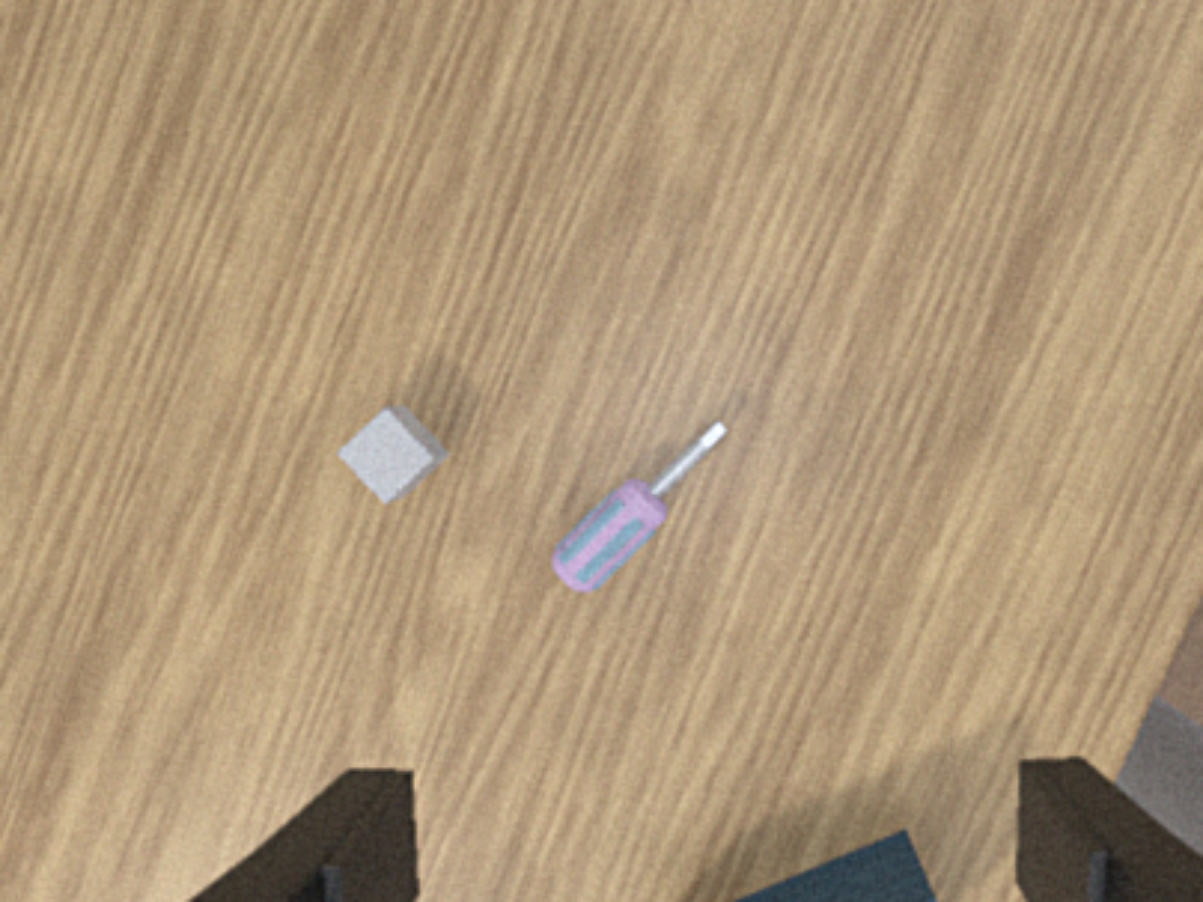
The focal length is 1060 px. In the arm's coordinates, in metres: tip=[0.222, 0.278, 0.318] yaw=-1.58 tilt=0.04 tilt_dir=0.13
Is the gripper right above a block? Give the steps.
Block: at (394, 453)
Going straight down, the gripper lands at: (721, 516)
Offset right in the picture ≈ -0.119 m
Offset up in the picture ≈ 0.027 m
Picture right, in the arm's axes = (cos(yaw), sin(yaw)) = (cos(-1.58), sin(-1.58)) = (-0.009, -1.000)
Picture up, in the arm's axes = (-sin(yaw), cos(yaw)) = (1.000, -0.009)
Move = offset right · picture right + offset up · picture up = -0.119 · (-0.009, -1.000) + 0.027 · (1.000, -0.009) = (0.028, 0.119) m
Goal = tip + move = (0.222, 0.278) + (0.028, 0.119) = (0.250, 0.397) m
Distance to move = √(0.028² + 0.119²) = 0.122 m
Lined up (within 0.02 m)? 0.122 ≥ 0.02, so no
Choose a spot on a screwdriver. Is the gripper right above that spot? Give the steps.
Screwdriver: at (626, 519)
Going straight down, the gripper lands at: (721, 516)
Offset right in the picture ≈ -0.035 m
Offset up in the picture ≈ 0.002 m
Picture right, in the arm's axes = (cos(yaw), sin(yaw)) = (cos(-1.58), sin(-1.58)) = (-0.009, -1.000)
Picture up, in the arm's axes = (-sin(yaw), cos(yaw)) = (1.000, -0.009)
Move = offset right · picture right + offset up · picture up = -0.035 · (-0.009, -1.000) + 0.002 · (1.000, -0.009) = (0.002, 0.035) m
Goal = tip + move = (0.222, 0.278) + (0.002, 0.035) = (0.224, 0.313) m
Distance to move = √(0.002² + 0.035²) = 0.035 m
Lined up (within 0.02 m)? 0.035 ≥ 0.02, so no
